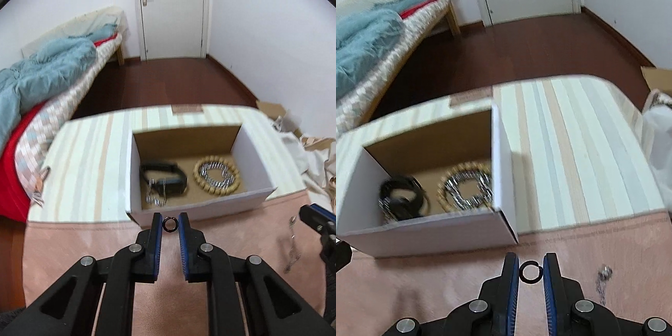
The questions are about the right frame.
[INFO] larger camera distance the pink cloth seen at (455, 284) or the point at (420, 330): The pink cloth seen at (455, 284).
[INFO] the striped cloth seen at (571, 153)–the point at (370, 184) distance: 247 millimetres.
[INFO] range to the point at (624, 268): 175 millimetres.
